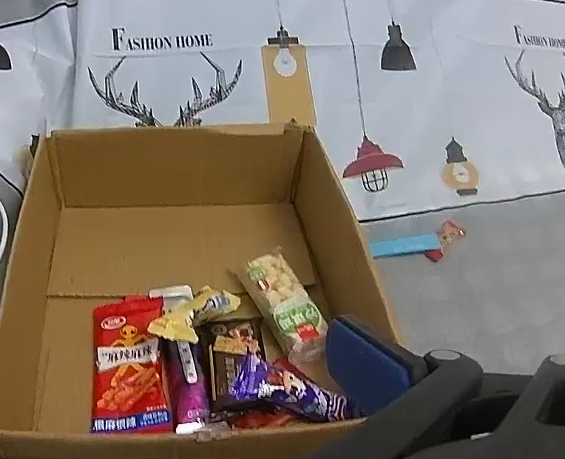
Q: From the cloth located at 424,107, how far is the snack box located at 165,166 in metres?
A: 0.373 m or so.
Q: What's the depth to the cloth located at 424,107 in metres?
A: It's 0.733 m away.
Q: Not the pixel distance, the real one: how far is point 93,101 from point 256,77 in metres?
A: approx 0.207 m
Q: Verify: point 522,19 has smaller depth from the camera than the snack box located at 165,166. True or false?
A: false
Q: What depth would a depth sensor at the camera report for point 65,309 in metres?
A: Its depth is about 0.485 m.
